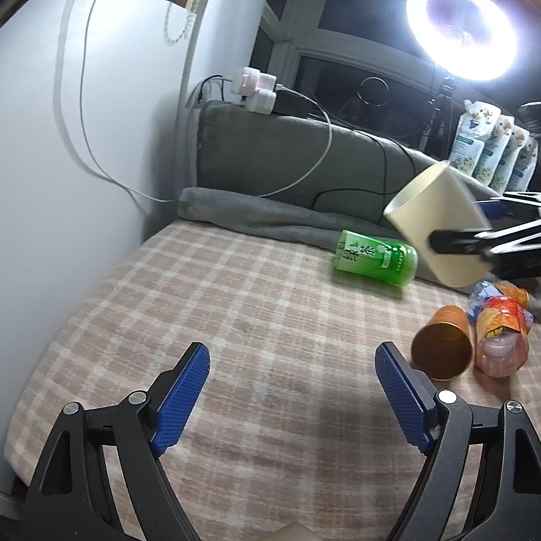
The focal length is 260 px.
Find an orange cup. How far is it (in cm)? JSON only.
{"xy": [442, 348], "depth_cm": 25.6}
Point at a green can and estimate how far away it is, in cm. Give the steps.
Location: (391, 261)
Opposite edges: (371, 277), (382, 240)
Apparent span = sqrt((382 - 371)^2 + (277 - 240)^2) = 39 px
Actual span: about 5.5 cm
Depth = focal length * actual span / apparent span = 260 * 5.5 / 39 = 36.7 cm
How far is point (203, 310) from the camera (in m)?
0.259
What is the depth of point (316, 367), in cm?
23.3
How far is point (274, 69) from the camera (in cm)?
80.4
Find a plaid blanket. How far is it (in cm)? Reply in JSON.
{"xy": [292, 433], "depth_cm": 17.4}
